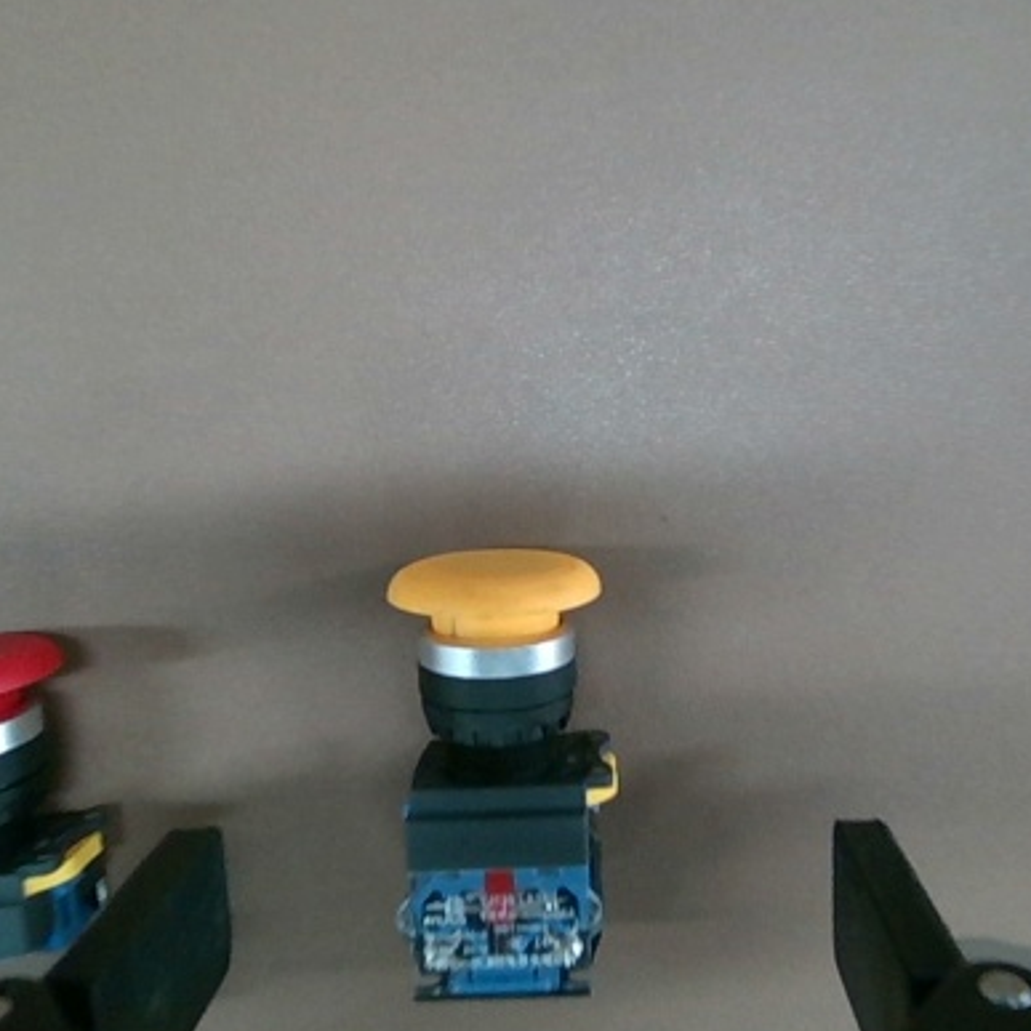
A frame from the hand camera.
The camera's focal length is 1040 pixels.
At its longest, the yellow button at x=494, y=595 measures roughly 1.6 inches.
